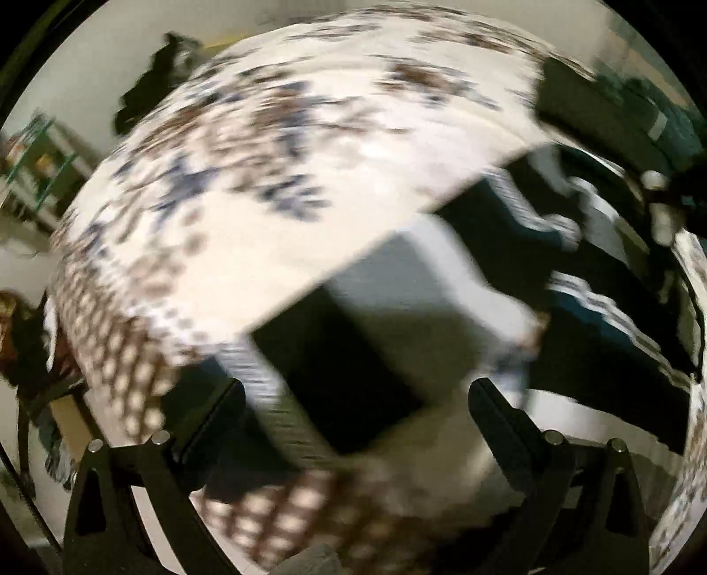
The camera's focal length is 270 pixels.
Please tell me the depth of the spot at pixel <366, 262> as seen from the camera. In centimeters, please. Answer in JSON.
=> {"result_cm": 20.4}
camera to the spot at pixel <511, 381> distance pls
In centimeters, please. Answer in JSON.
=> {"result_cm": 17.2}
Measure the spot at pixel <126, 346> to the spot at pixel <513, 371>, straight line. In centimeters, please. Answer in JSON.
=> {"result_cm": 34.3}
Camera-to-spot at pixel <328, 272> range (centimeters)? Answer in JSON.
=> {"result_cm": 20.2}
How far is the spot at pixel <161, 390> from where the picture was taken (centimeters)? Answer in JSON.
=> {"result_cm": 17.9}
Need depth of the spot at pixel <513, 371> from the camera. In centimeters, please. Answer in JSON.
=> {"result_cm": 17.5}
